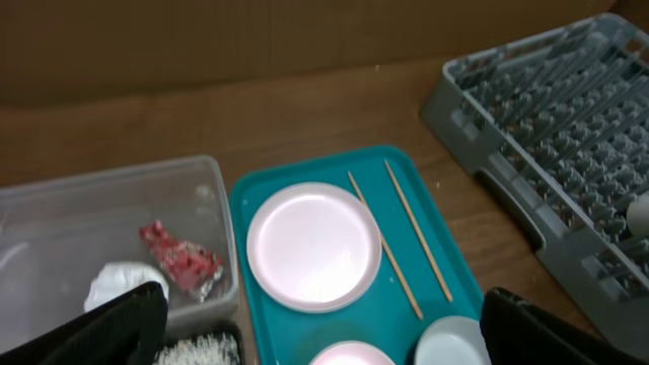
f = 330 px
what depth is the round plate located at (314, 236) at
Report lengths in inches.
18.9 in

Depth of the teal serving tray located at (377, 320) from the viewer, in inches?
17.0 in

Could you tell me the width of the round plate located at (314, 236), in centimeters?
18.5 cm

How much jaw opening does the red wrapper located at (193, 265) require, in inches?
1.8 in

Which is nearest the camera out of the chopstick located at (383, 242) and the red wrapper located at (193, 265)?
the red wrapper

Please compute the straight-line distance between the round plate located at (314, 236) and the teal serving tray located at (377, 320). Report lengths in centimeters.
14.2 cm

